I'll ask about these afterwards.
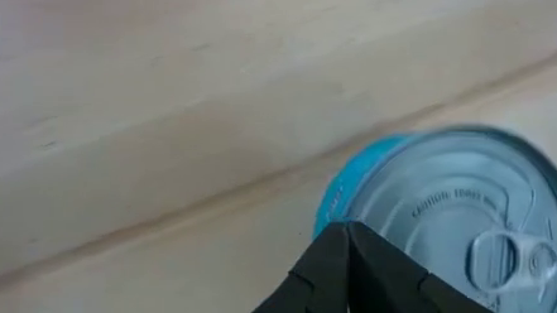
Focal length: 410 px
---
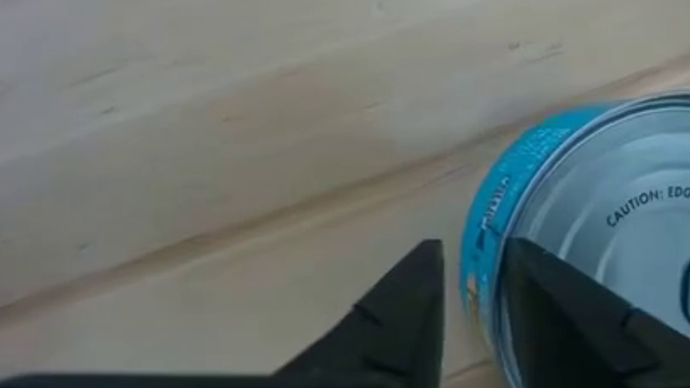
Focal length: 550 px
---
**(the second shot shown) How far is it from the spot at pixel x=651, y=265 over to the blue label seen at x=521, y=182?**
33 mm

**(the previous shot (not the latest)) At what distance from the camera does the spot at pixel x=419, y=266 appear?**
Looks like 76 mm.

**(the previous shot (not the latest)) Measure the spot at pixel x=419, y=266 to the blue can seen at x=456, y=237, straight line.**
About 51 mm, straight-line.

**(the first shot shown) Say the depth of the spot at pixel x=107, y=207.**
About 139 mm.

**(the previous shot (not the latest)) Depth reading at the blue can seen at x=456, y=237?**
About 119 mm.

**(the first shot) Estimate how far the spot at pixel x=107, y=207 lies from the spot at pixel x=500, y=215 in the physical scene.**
126 mm or so.

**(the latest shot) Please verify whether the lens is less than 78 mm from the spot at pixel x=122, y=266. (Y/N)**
N

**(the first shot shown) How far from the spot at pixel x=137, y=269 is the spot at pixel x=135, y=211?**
20 mm or so.

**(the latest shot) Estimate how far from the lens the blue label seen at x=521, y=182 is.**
Close to 109 mm.

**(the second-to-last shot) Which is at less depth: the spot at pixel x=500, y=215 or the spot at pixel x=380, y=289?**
The spot at pixel x=380, y=289 is closer to the camera.

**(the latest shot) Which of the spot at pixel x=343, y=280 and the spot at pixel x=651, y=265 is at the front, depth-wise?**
The spot at pixel x=651, y=265 is closest.

